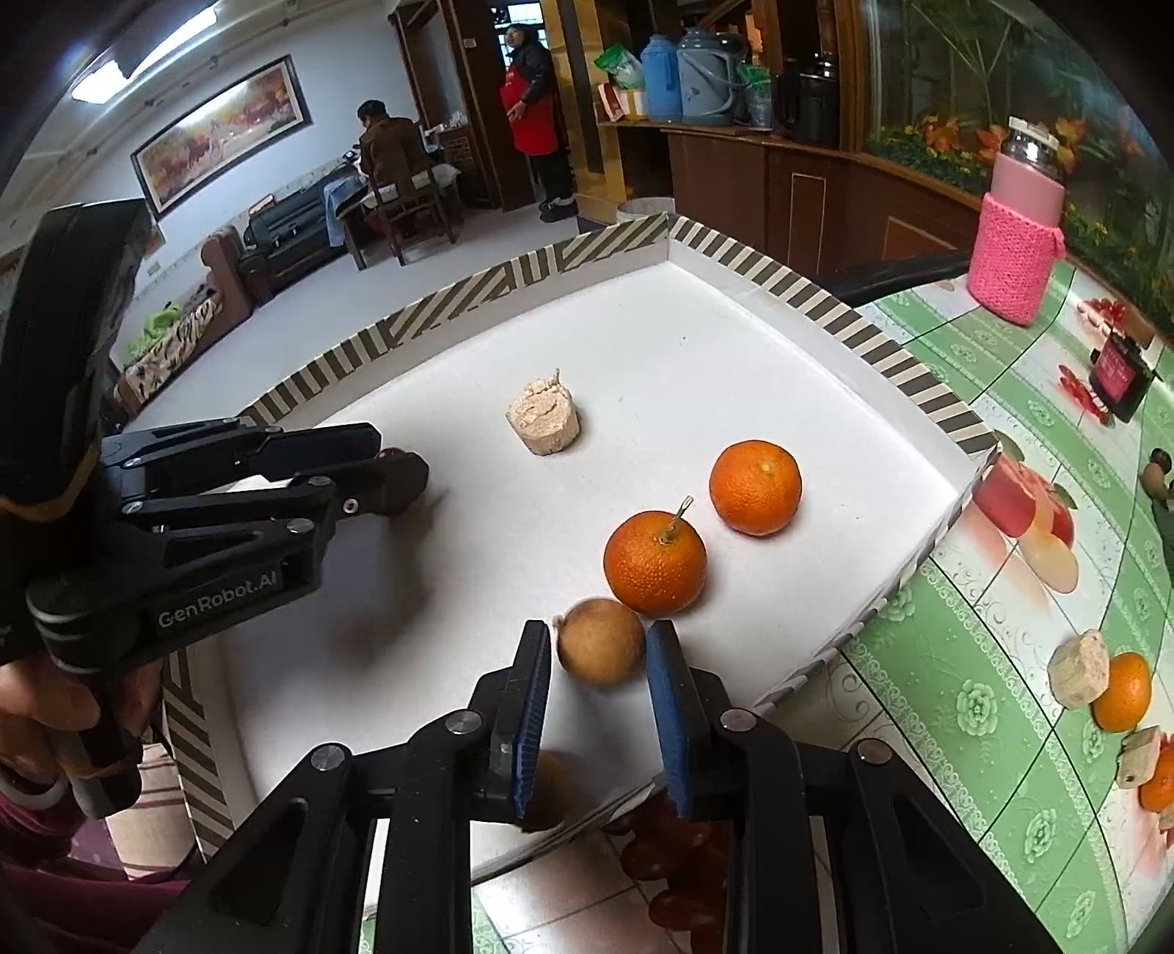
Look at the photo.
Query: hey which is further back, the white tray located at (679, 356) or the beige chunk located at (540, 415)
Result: the white tray
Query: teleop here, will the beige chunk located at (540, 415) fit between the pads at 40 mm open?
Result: yes
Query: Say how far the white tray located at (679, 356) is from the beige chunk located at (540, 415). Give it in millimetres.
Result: about 80 mm
